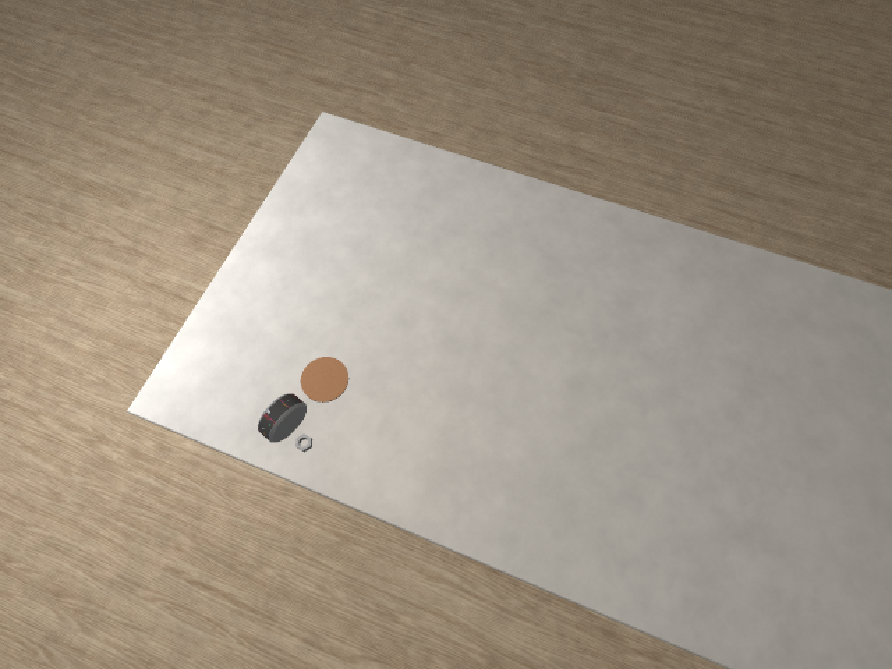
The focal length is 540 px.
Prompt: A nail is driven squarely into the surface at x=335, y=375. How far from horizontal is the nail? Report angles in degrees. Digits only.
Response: 90

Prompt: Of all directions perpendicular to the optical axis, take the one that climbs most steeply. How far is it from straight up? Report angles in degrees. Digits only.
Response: 66

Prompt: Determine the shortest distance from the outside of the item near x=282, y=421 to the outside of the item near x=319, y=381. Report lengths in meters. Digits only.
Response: 0.026

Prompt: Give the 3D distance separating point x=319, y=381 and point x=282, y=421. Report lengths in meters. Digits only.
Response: 0.126

